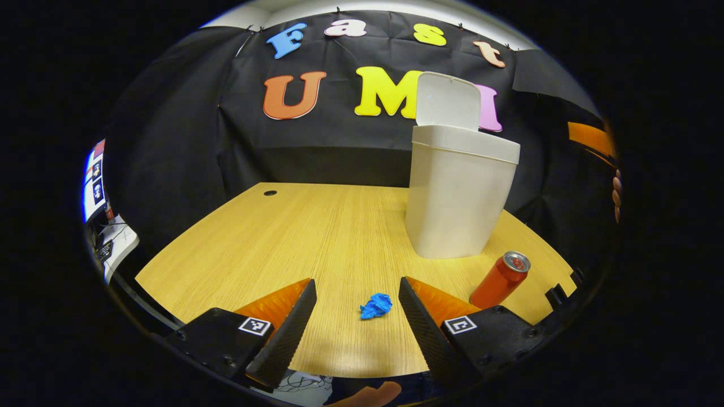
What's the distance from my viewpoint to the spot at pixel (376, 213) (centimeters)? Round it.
Approx. 55 centimeters

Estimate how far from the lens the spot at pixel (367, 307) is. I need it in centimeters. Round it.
Approx. 23 centimeters

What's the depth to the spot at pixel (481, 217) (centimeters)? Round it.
Approx. 30 centimeters

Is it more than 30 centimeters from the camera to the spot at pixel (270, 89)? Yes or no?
Yes

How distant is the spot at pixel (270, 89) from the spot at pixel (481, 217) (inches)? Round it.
Approx. 40 inches

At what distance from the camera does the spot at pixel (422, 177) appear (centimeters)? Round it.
Approx. 34 centimeters

